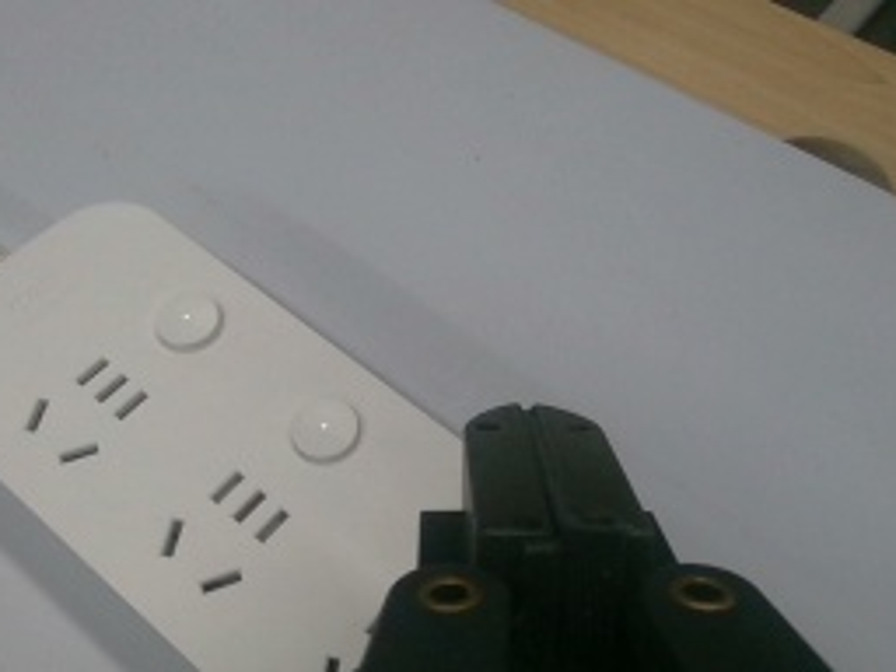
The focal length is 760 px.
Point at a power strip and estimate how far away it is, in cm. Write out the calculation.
Pixel: (211, 449)
Endpoints: (87, 563), (279, 304)
Size in the image = √((279 − 87)² + (563 − 304)²) = 322 px
Physical size ≈ 6.8 cm
Depth = focal length × physical size / size in the image = 760 × 6.8 / 322 = 16.0 cm
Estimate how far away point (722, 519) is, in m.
0.188
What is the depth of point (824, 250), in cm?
22.7
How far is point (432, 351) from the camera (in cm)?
20.6
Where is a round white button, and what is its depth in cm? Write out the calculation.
Pixel: (327, 425)
Endpoints: (292, 430), (358, 430)
Size in the image = 358 − 292 = 66 px
Physical size ≈ 1.4 cm
Depth = focal length × physical size / size in the image = 760 × 1.4 / 66 = 16.1 cm
